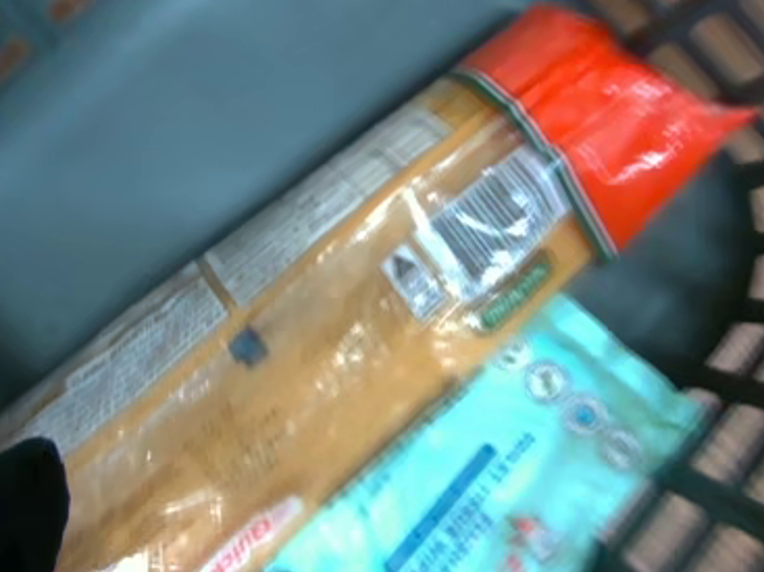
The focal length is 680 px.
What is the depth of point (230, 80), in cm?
23.5
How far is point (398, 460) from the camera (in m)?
0.21
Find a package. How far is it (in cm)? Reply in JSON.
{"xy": [225, 406], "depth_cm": 19.1}
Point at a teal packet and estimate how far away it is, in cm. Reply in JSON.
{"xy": [461, 529], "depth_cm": 21.3}
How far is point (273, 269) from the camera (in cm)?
20.1
